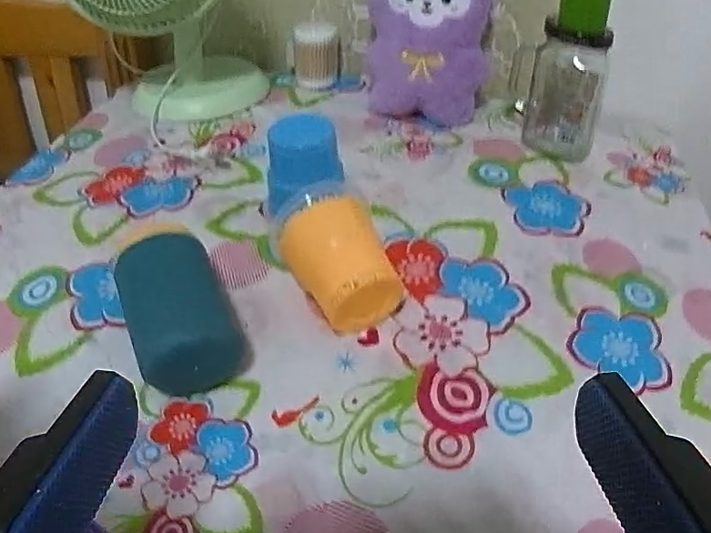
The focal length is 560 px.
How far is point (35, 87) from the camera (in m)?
0.85
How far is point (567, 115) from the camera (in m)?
0.53
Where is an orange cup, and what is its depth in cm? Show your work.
Position in the image: (331, 249)
Opposite edges: (310, 204), (369, 328)
Size in pixels = √((369 − 310)² + (328 − 204)²) = 137 px
Actual size ≈ 9.0 cm
Distance from the camera = focal length × actual size / size in pixels = 560 × 9.0 / 137 = 36.8 cm
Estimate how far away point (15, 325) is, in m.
0.36
